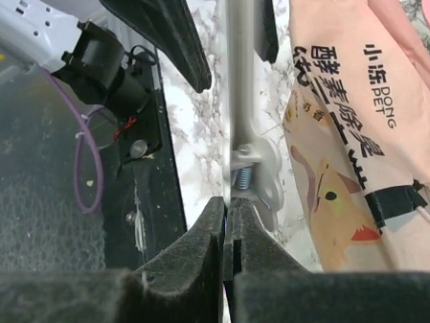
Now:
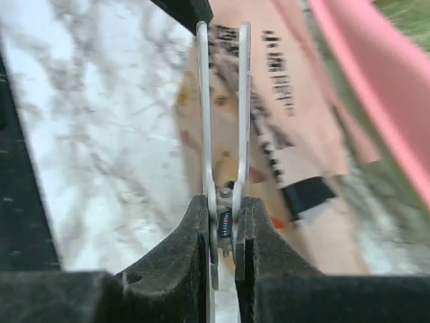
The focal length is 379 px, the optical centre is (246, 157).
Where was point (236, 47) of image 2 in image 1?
[333, 64]
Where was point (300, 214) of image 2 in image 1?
[383, 221]
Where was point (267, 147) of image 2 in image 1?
[353, 155]
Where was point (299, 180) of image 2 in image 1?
[383, 187]
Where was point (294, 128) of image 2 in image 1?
[392, 139]
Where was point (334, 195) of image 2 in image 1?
[426, 203]
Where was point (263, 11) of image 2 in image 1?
[365, 27]
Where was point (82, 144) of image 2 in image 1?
[216, 162]
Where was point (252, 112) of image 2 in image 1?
[340, 123]
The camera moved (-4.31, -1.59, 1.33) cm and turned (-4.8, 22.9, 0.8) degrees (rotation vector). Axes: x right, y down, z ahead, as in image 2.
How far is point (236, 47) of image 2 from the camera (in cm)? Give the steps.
In image 1: (333, 64)
Lens distortion: small
Corrected for the turn = (333, 64) rotated by (4.8, -22.9, -0.8) degrees = (178, 30)
Shift in x = 178 − 236 = -58 px
Pixels from centre = 178 − 246 = -68 px
Depth = (focal length × move right − pixels from centre × move ahead) ÷ shift = (379 × (-4.31) − (-68) × 1.33) ÷ (-58) = (-1633.49 − (-90.44)) ÷ (-58) = -1543.05 ÷ (-58) = 26.6 cm
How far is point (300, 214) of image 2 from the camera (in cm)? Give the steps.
In image 1: (383, 221)
Lens distortion: small
Corrected for the turn = (383, 221) rotated by (4.8, -22.9, -0.8) degrees = (226, 185)
Shift in x = 226 − 300 = -74 px
Pixels from centre = 226 − 246 = -20 px
Depth = (focal length × move right − pixels from centre × move ahead) ÷ shift = (379 × (-4.31) − (-20) × 1.33) ÷ (-74) = (-1633.49 − (-26.6)) ÷ (-74) = -1606.89 ÷ (-74) = 21.7 cm
